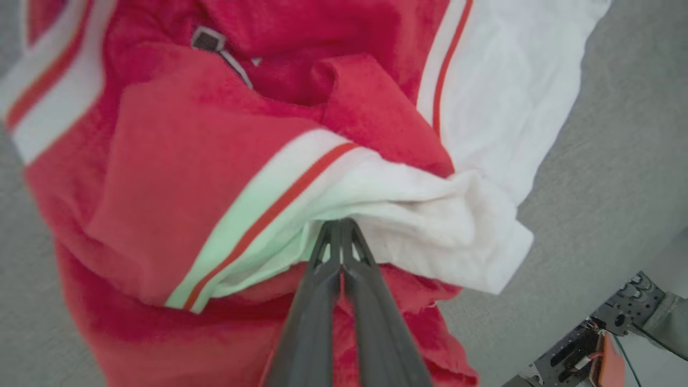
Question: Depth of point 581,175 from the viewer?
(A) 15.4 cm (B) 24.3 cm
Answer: (A) 15.4 cm

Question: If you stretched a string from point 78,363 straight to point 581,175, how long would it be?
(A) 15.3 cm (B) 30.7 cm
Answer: (B) 30.7 cm

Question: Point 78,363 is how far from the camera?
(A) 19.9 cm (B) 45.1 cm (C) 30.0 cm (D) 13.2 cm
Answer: (D) 13.2 cm

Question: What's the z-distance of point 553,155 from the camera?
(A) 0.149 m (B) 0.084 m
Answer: (A) 0.149 m

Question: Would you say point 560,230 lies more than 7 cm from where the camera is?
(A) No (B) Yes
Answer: (B) Yes

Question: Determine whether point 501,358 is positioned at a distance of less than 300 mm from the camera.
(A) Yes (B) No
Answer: (A) Yes

